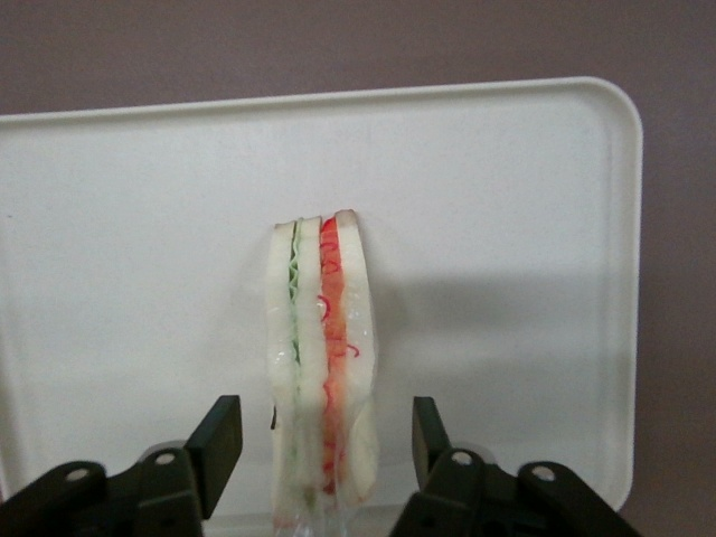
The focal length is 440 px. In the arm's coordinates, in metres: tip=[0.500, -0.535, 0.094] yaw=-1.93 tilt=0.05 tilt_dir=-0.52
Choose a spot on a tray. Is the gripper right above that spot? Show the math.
Tray: pixel (493, 192)
Spot straight below the gripper: (329, 406)
Error right in the image ~ 0.089 m
Error up in the image ~ 0.088 m
Image right, in the arm's axes = (cos(yaw), sin(yaw)) = (cos(-1.93), sin(-1.93)) = (-0.352, -0.936)
Image up, in the arm's axes = (-sin(yaw), cos(yaw)) = (0.936, -0.352)
Move = error right * image right + error up * image up = 0.089 * (-0.352, -0.936) + 0.088 * (0.936, -0.352) = (0.051, -0.114) m
New position = tip + move = (0.500, -0.535) + (0.051, -0.114) = (0.551, -0.649) m
Distance to move = sqrt(0.051**2 + (-0.114)**2) = 0.125 m
Lined up (within 0.02 m)? 0.125 >= 0.02, so no
